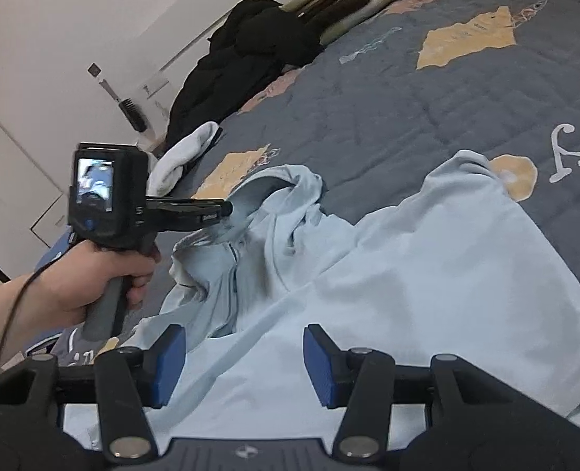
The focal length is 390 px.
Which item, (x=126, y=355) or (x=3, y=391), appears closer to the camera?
(x=3, y=391)

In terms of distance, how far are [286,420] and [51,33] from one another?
2.144 m

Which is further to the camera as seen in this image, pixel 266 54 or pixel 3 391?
pixel 266 54

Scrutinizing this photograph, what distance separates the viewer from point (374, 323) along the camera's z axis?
0.796 feet

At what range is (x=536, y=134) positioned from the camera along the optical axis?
0.971 feet

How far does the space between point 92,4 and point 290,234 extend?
5.878 feet

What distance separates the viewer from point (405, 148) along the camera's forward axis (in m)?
0.426

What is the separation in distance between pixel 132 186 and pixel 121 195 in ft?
0.043

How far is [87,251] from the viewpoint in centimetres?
33.7

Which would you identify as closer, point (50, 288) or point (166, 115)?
point (50, 288)

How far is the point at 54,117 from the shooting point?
188.3 cm

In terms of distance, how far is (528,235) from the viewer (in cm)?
21.5

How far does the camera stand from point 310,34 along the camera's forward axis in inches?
44.21

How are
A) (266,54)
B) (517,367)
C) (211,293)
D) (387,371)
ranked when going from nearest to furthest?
(387,371) → (517,367) → (211,293) → (266,54)

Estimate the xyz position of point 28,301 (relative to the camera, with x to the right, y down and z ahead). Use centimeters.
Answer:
(-23.9, 6.1, 29.7)

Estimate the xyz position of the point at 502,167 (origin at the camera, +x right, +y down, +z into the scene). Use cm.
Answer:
(18.4, -5.8, 29.8)

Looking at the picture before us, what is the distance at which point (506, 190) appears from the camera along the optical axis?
0.910 feet

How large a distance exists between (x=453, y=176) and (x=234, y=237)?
0.272m

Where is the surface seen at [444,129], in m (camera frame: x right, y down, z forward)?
(0.174, -0.118, 0.402)

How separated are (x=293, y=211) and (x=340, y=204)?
0.053m

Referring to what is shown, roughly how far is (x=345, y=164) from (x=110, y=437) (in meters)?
0.463

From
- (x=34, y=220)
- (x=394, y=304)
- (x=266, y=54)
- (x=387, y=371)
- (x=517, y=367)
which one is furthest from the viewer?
(x=34, y=220)

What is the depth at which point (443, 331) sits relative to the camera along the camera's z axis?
0.691 ft
